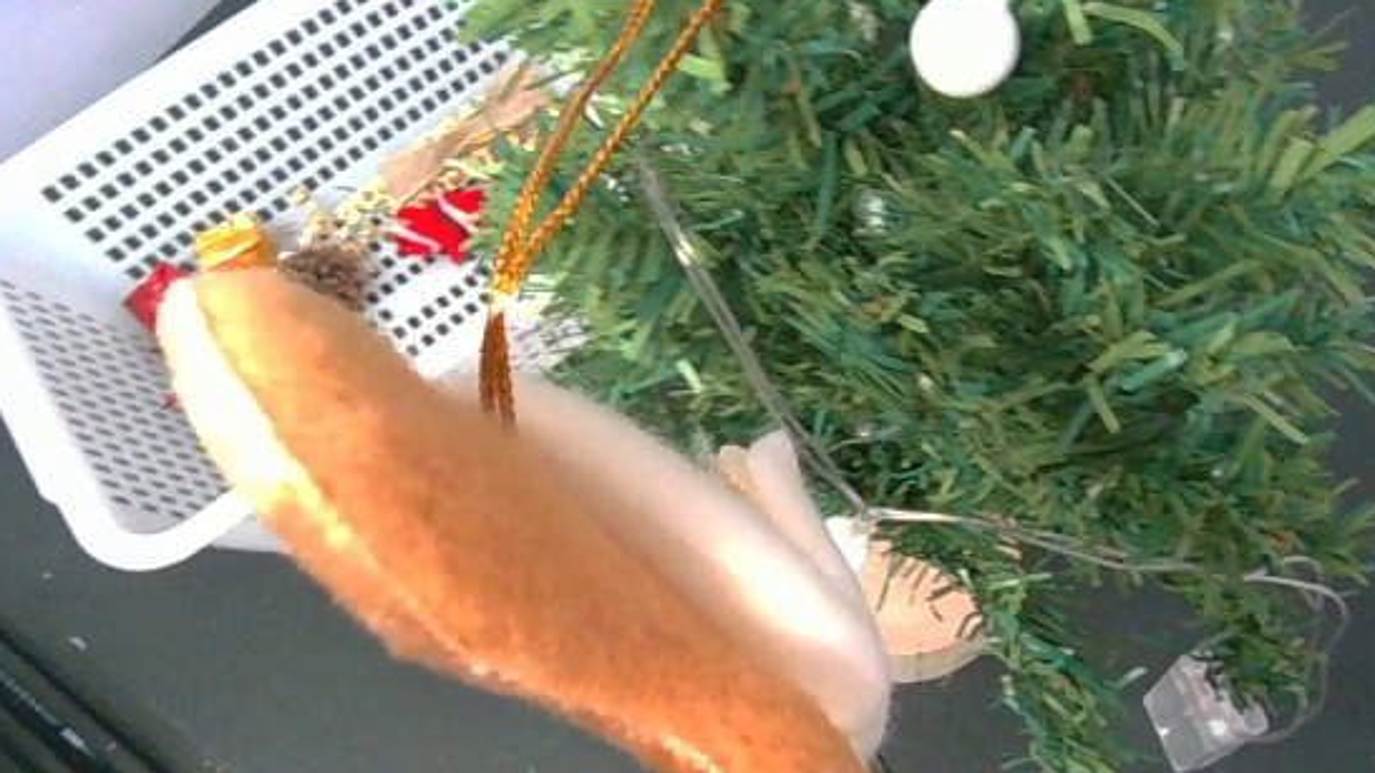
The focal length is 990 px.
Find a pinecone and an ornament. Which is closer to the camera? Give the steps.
Pinecone: at (331, 270), depth ≈ 52.2 cm
Ornament: at (963, 36), depth ≈ 14.3 cm
Comparison: 14.3 < 52.2
Answer: ornament
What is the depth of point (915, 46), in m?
0.146
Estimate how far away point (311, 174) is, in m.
0.566
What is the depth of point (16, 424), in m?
0.413
